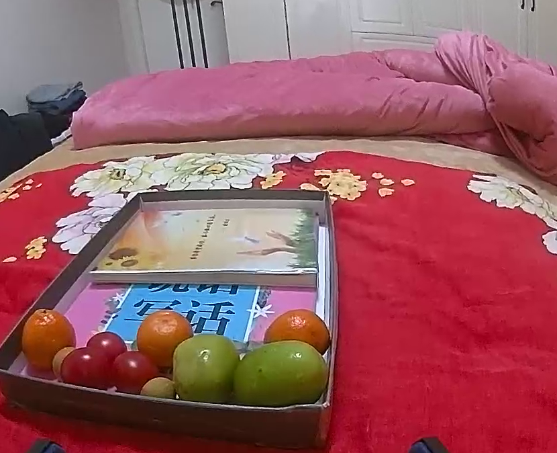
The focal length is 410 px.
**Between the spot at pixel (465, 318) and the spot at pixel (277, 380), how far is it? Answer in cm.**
17.6 cm.

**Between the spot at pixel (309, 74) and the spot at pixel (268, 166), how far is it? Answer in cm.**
39.9 cm.

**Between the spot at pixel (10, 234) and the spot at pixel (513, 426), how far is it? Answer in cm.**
56.1 cm.

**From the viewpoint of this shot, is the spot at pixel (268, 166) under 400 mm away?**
No.

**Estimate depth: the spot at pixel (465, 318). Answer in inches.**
11.4 in.

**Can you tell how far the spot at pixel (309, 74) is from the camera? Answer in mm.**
888 mm.

